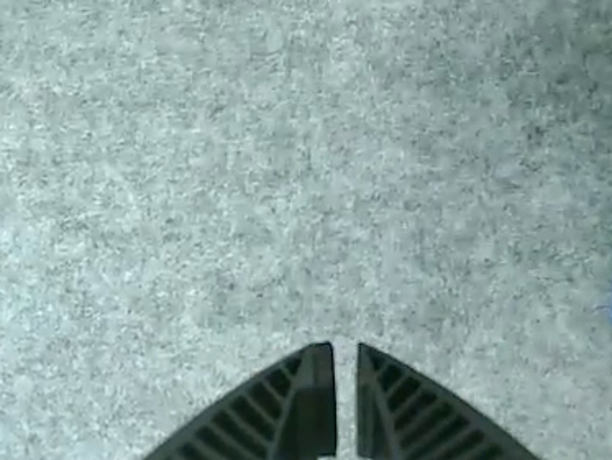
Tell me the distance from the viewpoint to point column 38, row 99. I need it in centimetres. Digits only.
27.1
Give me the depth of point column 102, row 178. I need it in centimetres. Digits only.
26.6
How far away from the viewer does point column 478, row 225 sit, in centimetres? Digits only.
23.4
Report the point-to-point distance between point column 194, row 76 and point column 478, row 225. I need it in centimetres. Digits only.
10.8
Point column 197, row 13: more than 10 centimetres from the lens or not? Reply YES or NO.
YES
